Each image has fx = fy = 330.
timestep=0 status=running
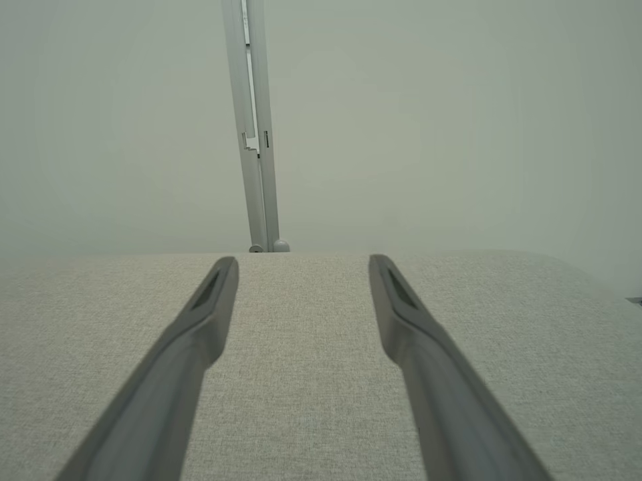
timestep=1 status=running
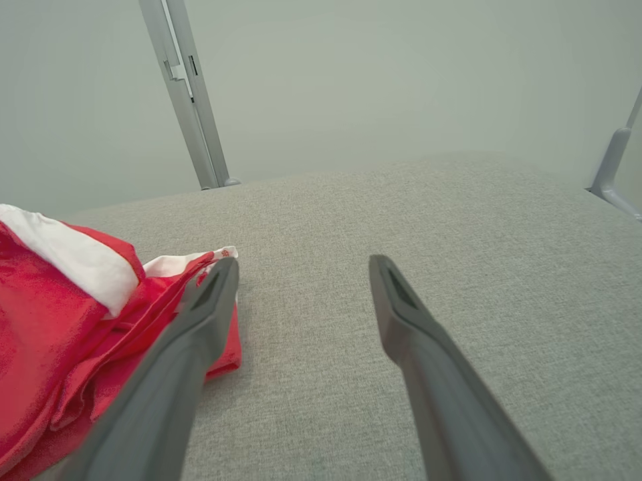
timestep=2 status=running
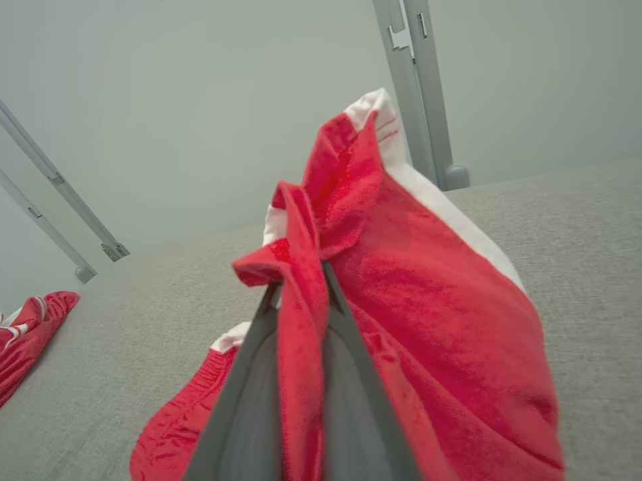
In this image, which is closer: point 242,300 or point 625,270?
point 625,270
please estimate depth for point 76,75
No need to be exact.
69 centimeters
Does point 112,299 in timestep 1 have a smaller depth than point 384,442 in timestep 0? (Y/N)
Y
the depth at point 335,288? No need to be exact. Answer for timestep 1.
26 centimeters
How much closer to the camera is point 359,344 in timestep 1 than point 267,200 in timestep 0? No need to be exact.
54 centimeters
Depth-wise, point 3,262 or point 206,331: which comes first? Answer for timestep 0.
point 206,331
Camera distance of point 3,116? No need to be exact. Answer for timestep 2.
79 centimeters
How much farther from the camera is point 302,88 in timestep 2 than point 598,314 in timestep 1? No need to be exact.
36 centimeters
